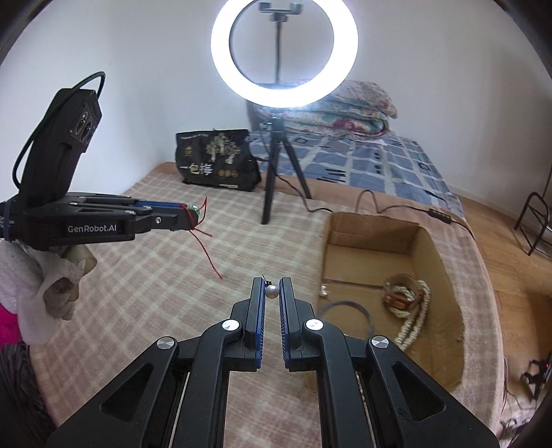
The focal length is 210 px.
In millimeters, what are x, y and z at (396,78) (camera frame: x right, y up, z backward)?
(832, 1009, -964)

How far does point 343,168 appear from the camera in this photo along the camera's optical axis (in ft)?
2.176

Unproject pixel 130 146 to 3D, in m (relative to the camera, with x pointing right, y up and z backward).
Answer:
(-0.451, 0.262, -0.531)

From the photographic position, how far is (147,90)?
0.501 meters

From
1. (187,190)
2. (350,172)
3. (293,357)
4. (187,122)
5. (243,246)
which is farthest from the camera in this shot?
(187,122)

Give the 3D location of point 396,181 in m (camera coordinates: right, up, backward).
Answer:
(0.399, 0.152, -0.582)

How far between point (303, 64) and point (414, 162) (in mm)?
1048

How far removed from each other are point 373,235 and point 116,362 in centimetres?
42.0

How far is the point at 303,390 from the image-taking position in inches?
6.70

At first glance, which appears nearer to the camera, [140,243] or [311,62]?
[140,243]

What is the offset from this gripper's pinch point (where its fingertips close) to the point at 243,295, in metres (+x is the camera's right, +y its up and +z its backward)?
(-0.038, -0.053, -0.144)

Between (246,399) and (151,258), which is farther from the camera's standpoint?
(151,258)

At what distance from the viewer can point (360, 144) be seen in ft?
2.929

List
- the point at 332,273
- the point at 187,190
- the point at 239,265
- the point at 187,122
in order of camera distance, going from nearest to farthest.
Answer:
the point at 332,273 → the point at 239,265 → the point at 187,190 → the point at 187,122

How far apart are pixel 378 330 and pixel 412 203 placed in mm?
368

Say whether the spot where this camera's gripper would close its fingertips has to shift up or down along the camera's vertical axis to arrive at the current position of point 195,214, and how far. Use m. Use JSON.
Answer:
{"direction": "up", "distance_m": 0.049}

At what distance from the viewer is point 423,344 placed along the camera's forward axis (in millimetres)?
181

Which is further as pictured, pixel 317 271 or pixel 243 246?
pixel 243 246

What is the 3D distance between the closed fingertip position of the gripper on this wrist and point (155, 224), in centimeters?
9.7

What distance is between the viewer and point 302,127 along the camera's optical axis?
40.17 inches

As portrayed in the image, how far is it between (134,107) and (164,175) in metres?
0.265

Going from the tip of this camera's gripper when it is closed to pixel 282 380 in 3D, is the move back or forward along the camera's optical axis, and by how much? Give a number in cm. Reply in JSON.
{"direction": "forward", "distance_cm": 5.1}

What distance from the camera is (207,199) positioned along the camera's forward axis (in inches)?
18.86

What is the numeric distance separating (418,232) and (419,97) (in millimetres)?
1358

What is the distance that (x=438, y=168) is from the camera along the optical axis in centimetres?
116.7

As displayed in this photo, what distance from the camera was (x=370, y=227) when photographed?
30.9 cm

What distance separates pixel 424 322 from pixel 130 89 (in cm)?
88.3
